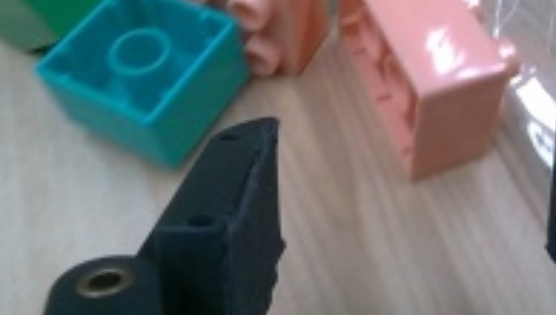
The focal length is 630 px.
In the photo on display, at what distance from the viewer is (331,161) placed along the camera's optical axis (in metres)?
0.145

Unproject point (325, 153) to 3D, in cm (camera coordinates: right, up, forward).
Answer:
(1.1, 0.1, 14.6)

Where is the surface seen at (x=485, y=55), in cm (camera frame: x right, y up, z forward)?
(4.0, 2.0, 11.6)

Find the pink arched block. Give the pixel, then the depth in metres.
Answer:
(422, 50), 0.119 metres

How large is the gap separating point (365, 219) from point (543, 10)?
0.259 feet

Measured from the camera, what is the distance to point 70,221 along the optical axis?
0.146 m

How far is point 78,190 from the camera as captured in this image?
0.492ft

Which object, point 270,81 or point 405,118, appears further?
point 270,81

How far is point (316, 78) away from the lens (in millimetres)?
158

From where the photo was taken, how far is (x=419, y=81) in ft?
0.375

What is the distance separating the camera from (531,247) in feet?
0.417

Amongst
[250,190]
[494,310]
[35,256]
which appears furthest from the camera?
[35,256]

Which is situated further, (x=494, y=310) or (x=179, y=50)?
(x=179, y=50)

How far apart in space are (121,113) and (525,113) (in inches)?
3.61

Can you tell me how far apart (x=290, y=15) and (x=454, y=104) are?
4.4 centimetres

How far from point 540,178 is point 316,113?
0.180 ft

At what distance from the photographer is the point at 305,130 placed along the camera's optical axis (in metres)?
0.150

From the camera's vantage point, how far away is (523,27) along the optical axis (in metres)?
0.158
